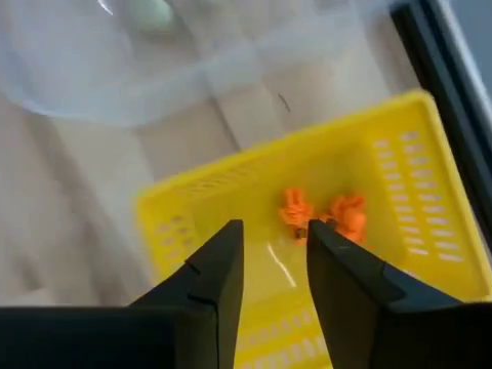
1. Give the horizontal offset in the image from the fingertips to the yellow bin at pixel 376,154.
Something like 7.0 cm to the right.
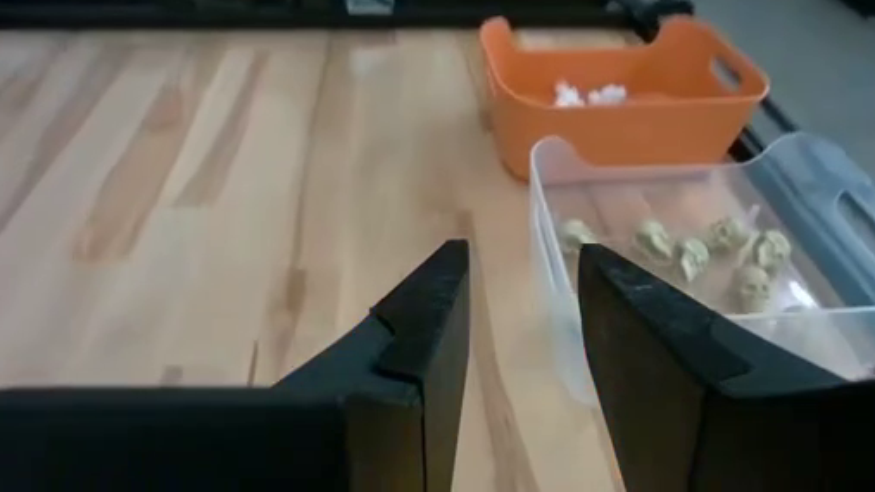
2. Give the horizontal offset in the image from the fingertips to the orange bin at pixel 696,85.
Something like 17.5 cm to the right.
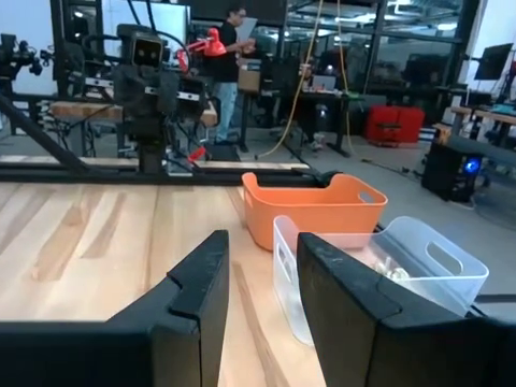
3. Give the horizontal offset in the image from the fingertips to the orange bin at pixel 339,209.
Something like 12.8 cm to the right.
